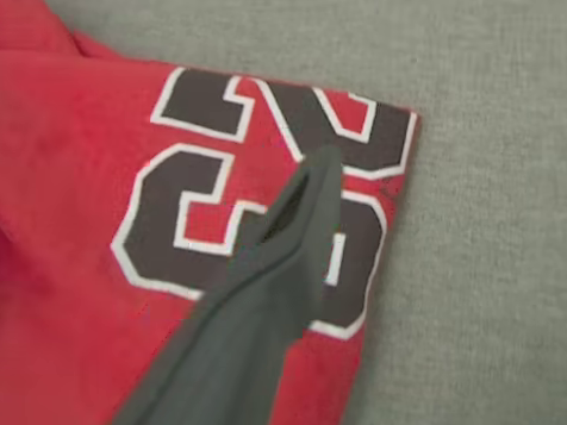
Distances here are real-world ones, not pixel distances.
Question: Next, the distance between the spot at pixel (360, 83) and the spot at pixel (103, 22).
Answer: 4.3 in

Question: Estimate the distance between the camera and the spot at pixel (167, 276).
Answer: 7.2 in

Question: 4 in — is the spot at pixel (131, 327) closer than that to the camera? Yes or no?
Answer: No

Question: Any idea how far the spot at pixel (428, 214) is from the spot at pixel (167, 276)?
Answer: 3.2 in

